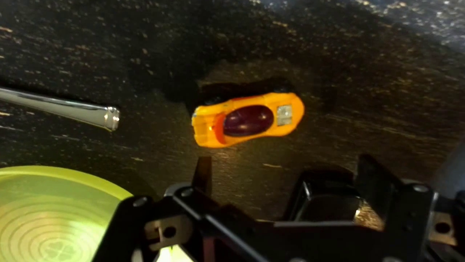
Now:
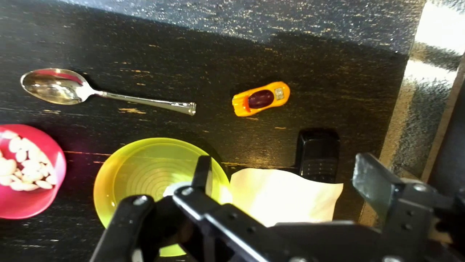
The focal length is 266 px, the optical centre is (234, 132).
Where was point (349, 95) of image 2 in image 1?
[395, 128]
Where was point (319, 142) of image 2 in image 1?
[332, 199]
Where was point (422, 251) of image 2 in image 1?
on the gripper
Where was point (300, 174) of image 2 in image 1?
hidden
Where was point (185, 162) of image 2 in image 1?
[96, 205]
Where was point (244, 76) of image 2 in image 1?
[222, 71]
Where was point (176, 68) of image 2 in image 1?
[77, 33]
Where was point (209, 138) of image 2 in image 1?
[144, 170]
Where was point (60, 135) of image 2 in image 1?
out of view
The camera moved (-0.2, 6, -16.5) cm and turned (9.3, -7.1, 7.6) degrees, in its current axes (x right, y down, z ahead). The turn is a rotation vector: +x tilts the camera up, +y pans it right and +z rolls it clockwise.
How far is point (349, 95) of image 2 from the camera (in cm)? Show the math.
In image 1: (395, 128)
Lens distortion: small
Corrected for the turn = (395, 128) rotated by (-9.3, 7.1, -7.6) degrees = (446, 147)
Parallax in x = 446 - 349 = 97 px
Pixels from centre = 446 - 234 = 212 px
Depth = (focal length · move right - pixels from centre · move ahead) / parallax = (266 · (-0.2) - 212 · (-16.5)) / 97 = (-53.2 - (-3498)) / 97 = 3444.8 / 97 = 35.5 cm
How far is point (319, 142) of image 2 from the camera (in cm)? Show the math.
In image 1: (332, 199)
Lens distortion: small
Corrected for the turn = (332, 199) rotated by (-9.3, 7.1, -7.6) degrees = (390, 235)
Parallax in y = 235 - 142 = 93 px
Pixels from centre = 235 - 132 = 103 px
Depth = (focal length · move down - pixels from centre · move ahead) / parallax = (266 · 6 - 103 · (-16.5)) / 93 = (1596 - (-1699.5)) / 93 = 3295.5 / 93 = 35.4 cm
